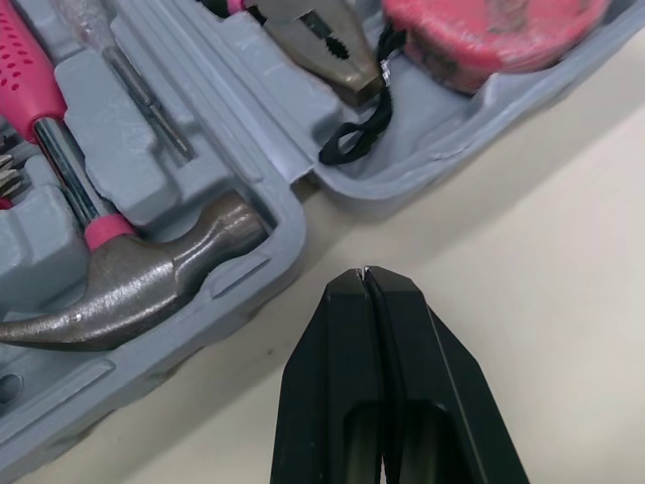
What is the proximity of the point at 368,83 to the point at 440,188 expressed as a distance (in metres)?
0.039

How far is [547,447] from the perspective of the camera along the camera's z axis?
0.320ft

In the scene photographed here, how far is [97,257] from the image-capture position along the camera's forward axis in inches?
4.17

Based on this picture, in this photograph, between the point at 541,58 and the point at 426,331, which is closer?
the point at 426,331

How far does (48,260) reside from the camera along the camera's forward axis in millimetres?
108

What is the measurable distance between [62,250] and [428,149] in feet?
0.343

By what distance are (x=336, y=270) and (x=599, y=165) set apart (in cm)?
8.6

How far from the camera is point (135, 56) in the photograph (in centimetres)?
13.4

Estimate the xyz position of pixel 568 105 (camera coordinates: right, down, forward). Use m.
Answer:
(0.079, -0.045, 0.129)

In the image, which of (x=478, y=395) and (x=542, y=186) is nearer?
(x=478, y=395)

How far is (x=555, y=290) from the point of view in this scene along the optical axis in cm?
11.0

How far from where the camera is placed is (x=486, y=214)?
0.385 feet

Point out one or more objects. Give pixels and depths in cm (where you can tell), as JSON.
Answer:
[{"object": "hammer", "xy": [130, 293], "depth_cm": 10.3}, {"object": "hinge", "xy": [305, 186]}]

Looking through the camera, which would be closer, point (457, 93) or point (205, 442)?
point (205, 442)

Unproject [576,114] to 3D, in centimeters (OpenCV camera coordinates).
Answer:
(8.1, -4.1, 12.8)

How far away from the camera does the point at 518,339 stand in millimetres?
106

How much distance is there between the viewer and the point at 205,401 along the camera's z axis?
104mm

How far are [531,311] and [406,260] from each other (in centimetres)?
3.6
